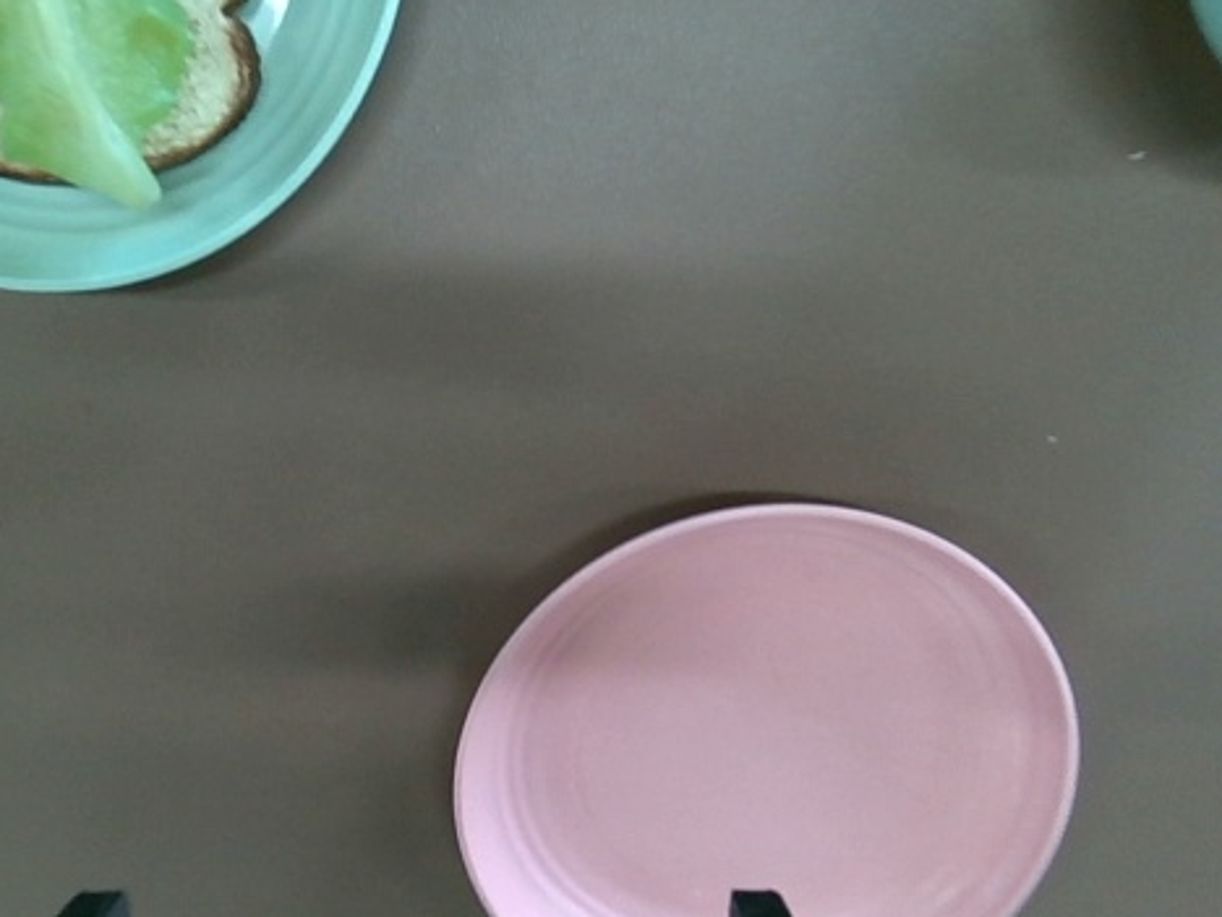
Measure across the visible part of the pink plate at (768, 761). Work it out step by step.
True size: about 19.8 cm
Edge pixels: (456, 821), (1075, 709)
Size in the image = sqrt((1075 - 456)^2 + (821 - 709)^2) = 629 px
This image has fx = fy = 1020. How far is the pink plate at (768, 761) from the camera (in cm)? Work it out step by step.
Distance = focal length * true size / size in the image = 1020 * 19.8 / 629 = 32.1 cm
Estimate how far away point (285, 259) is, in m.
0.291
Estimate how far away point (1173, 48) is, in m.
0.271
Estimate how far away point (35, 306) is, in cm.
29.6
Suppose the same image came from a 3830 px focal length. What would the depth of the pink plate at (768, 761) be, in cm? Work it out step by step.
Distance = focal length * true size / size in the image = 3830 * 19.8 / 629 = 120.6 cm
